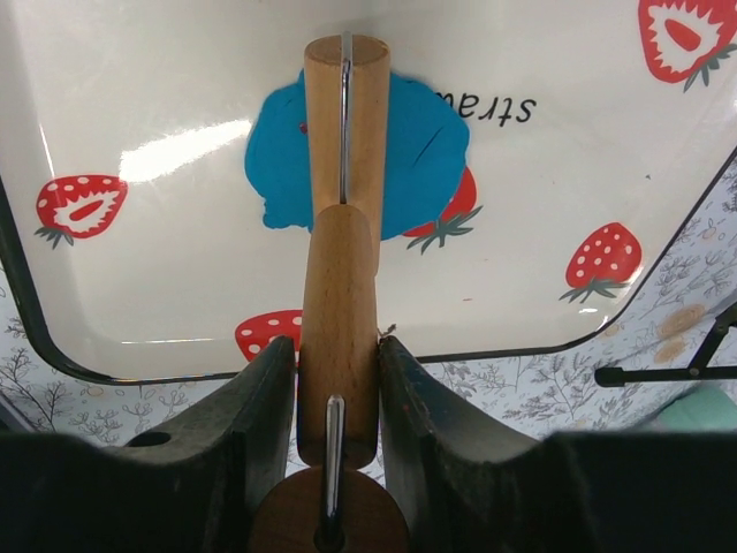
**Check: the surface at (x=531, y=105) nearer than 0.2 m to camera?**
No

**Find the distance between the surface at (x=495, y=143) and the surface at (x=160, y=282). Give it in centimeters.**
Around 17.8 cm

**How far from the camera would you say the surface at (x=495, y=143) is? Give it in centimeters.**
Around 24.4 cm

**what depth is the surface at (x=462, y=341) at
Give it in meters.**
Around 0.346 m

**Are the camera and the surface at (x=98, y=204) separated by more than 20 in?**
No

